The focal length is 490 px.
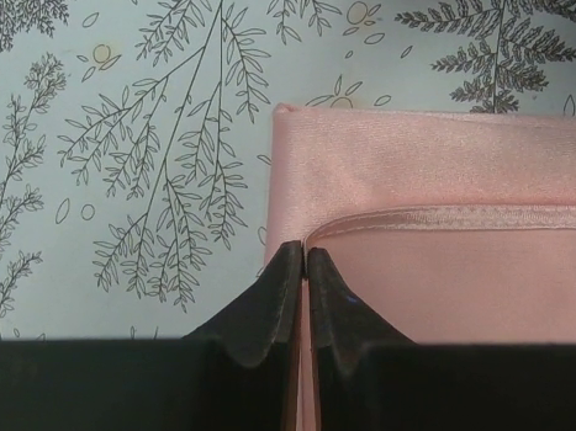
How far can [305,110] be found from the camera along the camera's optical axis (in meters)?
0.165

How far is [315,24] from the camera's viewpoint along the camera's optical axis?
0.168m

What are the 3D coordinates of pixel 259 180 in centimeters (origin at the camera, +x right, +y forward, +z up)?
(-1.0, 17.7, 1.3)

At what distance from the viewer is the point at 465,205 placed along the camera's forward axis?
0.155 m

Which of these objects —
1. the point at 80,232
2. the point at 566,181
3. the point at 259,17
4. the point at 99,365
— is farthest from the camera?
the point at 80,232

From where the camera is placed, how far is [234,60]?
176 mm

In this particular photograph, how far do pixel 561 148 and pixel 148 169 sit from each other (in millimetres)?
145

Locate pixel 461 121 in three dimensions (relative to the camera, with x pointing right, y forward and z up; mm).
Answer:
(56, 153, 31)

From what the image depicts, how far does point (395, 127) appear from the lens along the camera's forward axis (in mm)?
158

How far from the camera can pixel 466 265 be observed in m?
0.157

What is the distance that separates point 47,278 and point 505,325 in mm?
175

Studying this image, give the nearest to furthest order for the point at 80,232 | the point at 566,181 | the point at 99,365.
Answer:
the point at 99,365, the point at 566,181, the point at 80,232

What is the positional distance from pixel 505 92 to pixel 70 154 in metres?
0.163

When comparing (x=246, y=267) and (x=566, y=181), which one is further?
(x=246, y=267)

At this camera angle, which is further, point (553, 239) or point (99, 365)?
point (553, 239)

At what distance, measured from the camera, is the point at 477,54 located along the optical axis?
0.513ft

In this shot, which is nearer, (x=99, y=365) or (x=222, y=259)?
(x=99, y=365)

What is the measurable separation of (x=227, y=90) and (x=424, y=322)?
0.108m

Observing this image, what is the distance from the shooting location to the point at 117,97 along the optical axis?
0.615 ft

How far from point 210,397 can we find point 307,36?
156mm

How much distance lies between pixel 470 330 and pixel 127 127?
14.5 cm

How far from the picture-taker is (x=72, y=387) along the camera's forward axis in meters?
0.033

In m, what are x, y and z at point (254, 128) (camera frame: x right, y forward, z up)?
(-0.012, 0.176, 0.032)
